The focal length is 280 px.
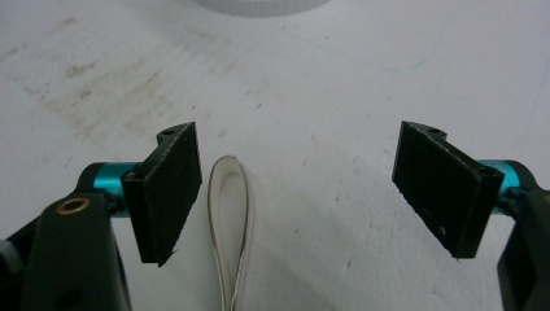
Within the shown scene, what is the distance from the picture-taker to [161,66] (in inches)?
8.26

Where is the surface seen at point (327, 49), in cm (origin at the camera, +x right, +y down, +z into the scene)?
(4.1, -8.1, 21.6)

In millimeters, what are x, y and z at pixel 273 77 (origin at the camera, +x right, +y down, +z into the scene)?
(-1, -55, 200)

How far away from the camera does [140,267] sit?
13.0cm

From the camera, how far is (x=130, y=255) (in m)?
0.13

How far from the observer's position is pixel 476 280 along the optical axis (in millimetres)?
123

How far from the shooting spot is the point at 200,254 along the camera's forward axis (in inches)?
5.18

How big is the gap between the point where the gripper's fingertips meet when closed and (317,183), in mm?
42

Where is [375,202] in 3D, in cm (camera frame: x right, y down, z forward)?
(5.2, 2.5, 14.5)

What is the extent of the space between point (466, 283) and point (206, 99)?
17.3cm

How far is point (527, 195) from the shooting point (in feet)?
0.23

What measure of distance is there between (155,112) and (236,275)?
0.12 m

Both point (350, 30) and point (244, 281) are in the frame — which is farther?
point (350, 30)

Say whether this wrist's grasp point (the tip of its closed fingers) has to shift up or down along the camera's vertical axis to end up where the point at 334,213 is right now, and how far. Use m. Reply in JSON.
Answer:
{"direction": "down", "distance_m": 0.023}

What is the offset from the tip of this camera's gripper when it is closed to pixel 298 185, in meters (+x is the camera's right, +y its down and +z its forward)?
(0.004, 0.010, 0.038)

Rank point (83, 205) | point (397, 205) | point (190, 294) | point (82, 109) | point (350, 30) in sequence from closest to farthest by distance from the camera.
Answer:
point (83, 205), point (190, 294), point (397, 205), point (82, 109), point (350, 30)

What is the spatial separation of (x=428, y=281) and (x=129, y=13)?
0.990 ft

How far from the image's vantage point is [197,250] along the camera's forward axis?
0.436 feet

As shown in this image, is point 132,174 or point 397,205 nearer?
point 132,174

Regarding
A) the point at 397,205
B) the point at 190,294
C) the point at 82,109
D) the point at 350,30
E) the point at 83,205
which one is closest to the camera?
the point at 83,205

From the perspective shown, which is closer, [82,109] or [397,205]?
[397,205]

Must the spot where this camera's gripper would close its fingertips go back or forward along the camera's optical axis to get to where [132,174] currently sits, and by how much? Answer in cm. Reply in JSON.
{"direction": "back", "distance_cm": 3.8}

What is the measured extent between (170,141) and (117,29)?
209 mm

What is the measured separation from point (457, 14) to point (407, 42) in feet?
0.20

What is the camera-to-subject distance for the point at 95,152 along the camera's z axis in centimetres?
16.9

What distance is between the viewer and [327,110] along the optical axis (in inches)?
7.15

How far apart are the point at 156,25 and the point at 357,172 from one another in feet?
0.69
